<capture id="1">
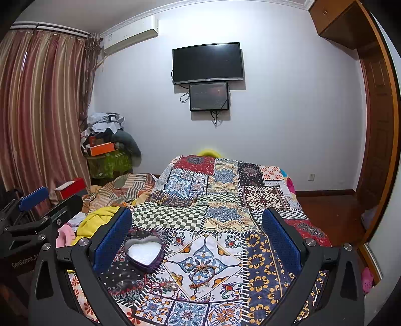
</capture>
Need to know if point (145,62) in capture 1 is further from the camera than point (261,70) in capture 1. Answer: Yes
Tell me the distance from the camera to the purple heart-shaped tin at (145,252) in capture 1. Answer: 0.32m
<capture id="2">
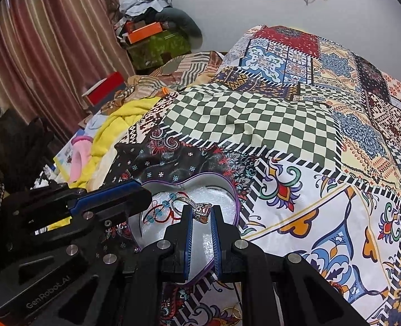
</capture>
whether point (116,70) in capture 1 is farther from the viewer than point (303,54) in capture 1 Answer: Yes
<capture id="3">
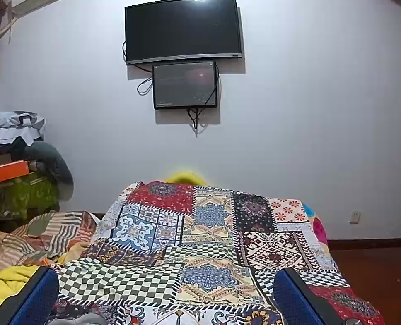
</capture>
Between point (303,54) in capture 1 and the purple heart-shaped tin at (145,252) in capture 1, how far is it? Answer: 2.09m
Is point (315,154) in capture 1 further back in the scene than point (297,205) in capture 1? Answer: Yes
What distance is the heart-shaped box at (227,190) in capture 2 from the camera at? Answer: 0.15m
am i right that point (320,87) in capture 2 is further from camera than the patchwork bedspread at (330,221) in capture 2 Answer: Yes
